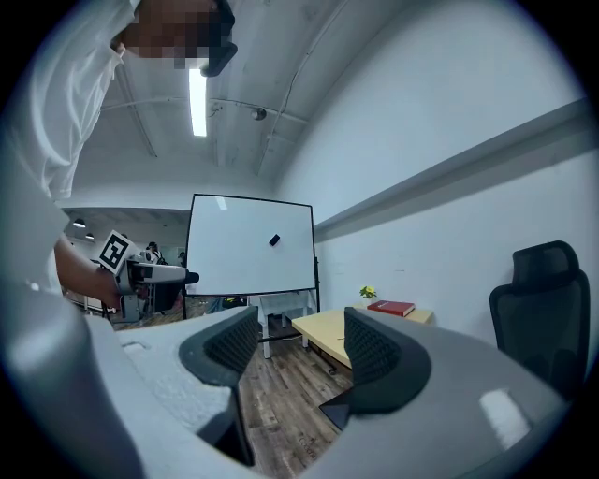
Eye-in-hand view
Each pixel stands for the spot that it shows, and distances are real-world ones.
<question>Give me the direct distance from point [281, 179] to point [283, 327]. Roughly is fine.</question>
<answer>approximately 278 cm</answer>
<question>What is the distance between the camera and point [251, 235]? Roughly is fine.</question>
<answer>approximately 123 cm</answer>
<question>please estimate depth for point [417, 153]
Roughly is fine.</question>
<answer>approximately 55 cm</answer>
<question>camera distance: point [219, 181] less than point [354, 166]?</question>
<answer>no</answer>
